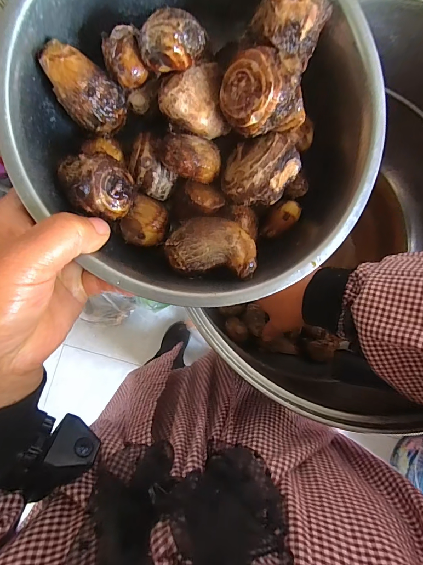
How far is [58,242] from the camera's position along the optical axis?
14.4 centimetres

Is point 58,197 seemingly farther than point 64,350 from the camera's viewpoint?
No

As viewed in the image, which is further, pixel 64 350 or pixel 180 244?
pixel 64 350

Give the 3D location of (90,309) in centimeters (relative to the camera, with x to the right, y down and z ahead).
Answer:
(-37.8, 8.3, 98.9)

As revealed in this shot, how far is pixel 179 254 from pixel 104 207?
1.95 inches

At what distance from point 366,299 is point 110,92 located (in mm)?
219

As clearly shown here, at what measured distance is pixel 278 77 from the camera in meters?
0.158

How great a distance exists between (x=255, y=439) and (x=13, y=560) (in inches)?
6.28

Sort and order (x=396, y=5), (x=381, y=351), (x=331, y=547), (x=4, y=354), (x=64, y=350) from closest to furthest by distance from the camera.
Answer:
(x=4, y=354)
(x=331, y=547)
(x=381, y=351)
(x=396, y=5)
(x=64, y=350)

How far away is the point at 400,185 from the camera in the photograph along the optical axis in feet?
1.499

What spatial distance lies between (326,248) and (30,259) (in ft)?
0.501

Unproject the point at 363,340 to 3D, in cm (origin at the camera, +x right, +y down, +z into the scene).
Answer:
(11.5, 4.4, 24.0)

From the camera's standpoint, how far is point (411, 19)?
29.8cm

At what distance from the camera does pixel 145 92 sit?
19.0 cm

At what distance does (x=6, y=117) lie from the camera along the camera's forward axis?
0.504 feet

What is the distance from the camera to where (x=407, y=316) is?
22.2 centimetres

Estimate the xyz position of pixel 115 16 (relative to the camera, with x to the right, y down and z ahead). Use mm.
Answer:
(-58, -162, 194)

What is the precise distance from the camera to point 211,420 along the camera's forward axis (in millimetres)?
260

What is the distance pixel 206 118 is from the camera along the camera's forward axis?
0.179 m

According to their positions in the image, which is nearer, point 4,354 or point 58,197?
point 4,354

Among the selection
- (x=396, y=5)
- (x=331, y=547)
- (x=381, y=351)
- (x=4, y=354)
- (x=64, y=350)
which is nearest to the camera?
(x=4, y=354)

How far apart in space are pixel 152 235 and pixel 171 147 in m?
0.055
